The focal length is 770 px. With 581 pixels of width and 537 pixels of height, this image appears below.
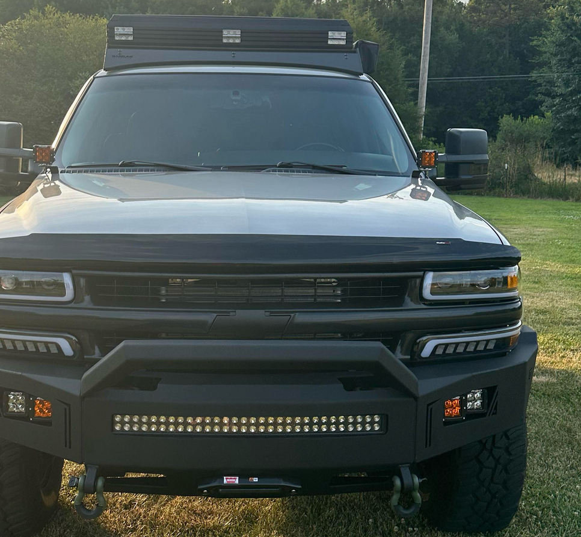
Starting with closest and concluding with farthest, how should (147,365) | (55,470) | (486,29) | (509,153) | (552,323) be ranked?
1. (147,365)
2. (55,470)
3. (552,323)
4. (509,153)
5. (486,29)

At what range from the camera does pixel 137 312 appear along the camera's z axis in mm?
2359

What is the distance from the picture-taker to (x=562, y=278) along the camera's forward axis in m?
10.3

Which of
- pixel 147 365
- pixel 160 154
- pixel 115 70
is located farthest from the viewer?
pixel 115 70

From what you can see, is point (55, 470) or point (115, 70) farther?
point (115, 70)

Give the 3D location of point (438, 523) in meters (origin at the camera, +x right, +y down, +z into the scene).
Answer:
(0.61, 1.06, 3.22)

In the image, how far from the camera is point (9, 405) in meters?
2.44

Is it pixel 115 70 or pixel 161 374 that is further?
pixel 115 70

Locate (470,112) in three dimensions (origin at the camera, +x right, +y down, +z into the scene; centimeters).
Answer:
(1418, -1234, 6175)

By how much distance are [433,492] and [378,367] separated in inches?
45.6

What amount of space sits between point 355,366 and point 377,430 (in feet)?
0.74

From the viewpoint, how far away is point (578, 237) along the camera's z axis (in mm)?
16140

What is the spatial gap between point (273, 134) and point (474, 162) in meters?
1.07

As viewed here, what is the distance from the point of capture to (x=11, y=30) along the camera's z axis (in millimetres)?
33248

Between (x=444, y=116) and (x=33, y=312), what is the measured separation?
200 ft

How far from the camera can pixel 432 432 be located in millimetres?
2437

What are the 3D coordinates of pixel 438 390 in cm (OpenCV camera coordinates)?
(46, 38, 242)

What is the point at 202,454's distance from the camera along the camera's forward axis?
231 centimetres

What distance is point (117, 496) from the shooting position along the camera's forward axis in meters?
3.52

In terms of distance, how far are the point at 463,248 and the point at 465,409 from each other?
526 mm

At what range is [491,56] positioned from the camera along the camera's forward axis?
62.8 meters

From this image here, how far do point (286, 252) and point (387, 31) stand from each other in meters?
58.4

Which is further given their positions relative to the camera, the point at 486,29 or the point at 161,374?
the point at 486,29
